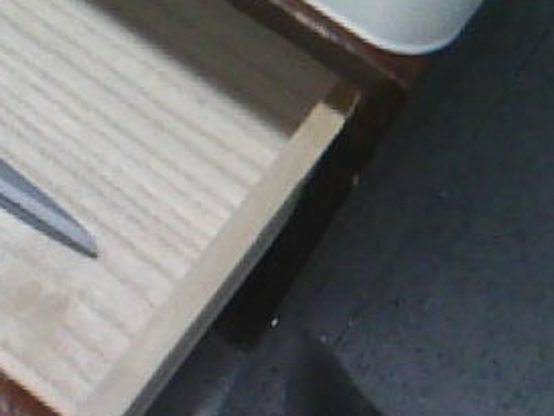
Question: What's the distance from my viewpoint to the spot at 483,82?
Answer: 53.2 cm

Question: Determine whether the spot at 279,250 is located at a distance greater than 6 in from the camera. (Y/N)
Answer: Y

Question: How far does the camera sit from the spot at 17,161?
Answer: 31.4 cm

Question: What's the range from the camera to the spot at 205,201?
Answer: 32.2 cm

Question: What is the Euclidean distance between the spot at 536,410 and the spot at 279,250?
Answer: 17.1 cm

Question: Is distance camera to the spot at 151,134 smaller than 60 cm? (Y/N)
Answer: Y

